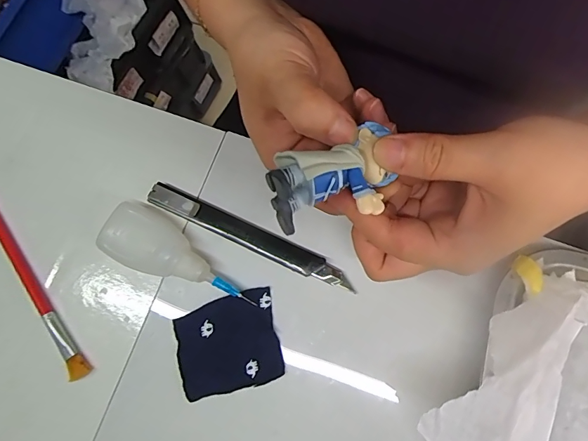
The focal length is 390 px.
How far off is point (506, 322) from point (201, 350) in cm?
17.6

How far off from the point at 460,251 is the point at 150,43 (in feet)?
2.811

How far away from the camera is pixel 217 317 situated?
254 millimetres

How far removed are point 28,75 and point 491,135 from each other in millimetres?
325

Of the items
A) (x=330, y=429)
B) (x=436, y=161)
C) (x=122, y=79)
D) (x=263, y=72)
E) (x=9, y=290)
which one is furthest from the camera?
(x=122, y=79)

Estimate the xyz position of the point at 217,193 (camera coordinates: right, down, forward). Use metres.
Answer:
(-0.051, -0.018, 0.272)

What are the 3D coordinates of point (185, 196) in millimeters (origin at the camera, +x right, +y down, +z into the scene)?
(-71, -16, 270)

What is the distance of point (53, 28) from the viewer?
733mm

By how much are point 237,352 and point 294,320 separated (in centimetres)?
4.0

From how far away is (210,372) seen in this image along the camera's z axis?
0.808 ft

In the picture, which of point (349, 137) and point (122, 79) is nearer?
point (349, 137)

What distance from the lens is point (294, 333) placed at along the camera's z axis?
0.246 meters

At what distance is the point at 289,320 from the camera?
0.816 ft

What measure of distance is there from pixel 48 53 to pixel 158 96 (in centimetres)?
21.2

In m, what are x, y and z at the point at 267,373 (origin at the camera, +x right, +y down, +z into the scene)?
(-0.016, 0.093, 0.242)

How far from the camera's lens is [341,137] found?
0.166 m

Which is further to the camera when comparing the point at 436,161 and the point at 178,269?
the point at 178,269

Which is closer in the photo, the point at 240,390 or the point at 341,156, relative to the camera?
the point at 341,156

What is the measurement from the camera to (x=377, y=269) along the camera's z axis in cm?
18.9

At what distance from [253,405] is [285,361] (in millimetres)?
32

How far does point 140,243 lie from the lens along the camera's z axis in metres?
0.247

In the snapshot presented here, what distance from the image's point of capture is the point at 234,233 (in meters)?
0.256

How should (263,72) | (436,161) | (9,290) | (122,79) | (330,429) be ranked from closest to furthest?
1. (436,161)
2. (263,72)
3. (330,429)
4. (9,290)
5. (122,79)
